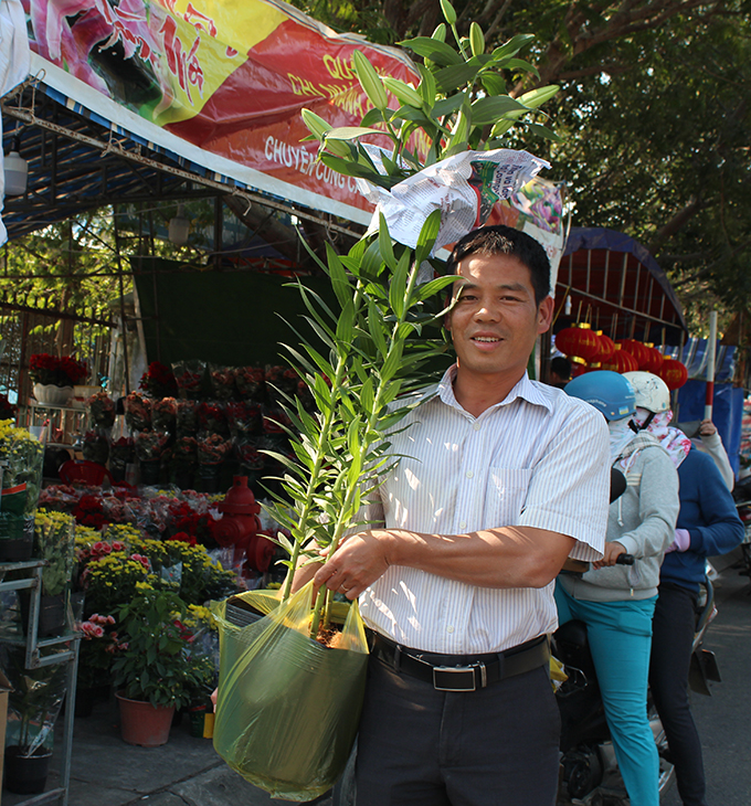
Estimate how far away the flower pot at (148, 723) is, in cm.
320.7
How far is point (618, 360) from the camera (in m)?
7.699
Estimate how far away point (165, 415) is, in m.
5.941
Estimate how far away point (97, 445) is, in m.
6.320
